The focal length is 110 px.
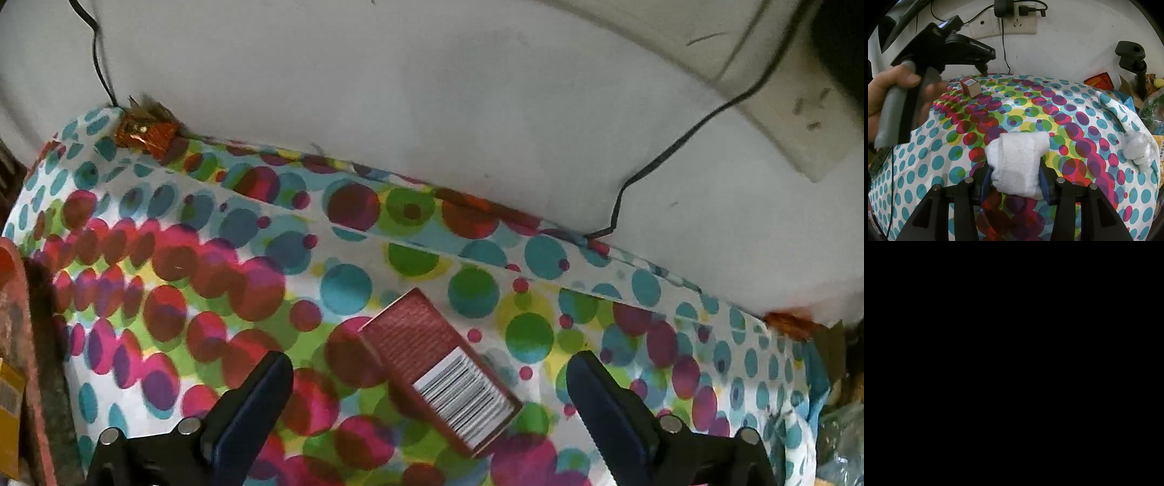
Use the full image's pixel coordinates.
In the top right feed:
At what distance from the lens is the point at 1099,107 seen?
0.182 m

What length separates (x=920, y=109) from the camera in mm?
88

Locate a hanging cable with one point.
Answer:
(1003, 36)

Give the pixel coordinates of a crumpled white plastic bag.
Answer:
[1136,148]

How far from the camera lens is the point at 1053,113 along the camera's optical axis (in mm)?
180

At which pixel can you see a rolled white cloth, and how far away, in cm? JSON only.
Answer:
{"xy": [1018, 159], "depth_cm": 9.2}

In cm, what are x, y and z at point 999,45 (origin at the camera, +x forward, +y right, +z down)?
(23.2, -3.5, -21.0)

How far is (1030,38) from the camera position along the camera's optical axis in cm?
20.4

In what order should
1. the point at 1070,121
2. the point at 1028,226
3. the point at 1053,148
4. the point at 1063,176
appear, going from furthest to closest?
the point at 1070,121, the point at 1053,148, the point at 1063,176, the point at 1028,226

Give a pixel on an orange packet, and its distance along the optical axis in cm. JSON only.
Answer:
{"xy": [1100, 81], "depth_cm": 21.3}

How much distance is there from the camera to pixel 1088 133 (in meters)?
0.147

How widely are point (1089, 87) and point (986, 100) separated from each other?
254mm

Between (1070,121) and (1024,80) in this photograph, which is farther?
(1024,80)

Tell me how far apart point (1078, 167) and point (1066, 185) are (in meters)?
0.068

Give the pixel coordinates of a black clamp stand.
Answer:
(1134, 55)

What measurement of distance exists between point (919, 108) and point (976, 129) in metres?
0.097

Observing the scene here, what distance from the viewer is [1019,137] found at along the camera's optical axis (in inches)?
3.93

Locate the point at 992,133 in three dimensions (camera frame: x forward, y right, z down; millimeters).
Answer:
(164, -30, 8)

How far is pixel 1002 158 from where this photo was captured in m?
0.091

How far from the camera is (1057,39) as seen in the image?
18.8cm

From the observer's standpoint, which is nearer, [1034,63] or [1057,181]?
[1057,181]

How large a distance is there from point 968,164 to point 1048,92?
20.0 centimetres
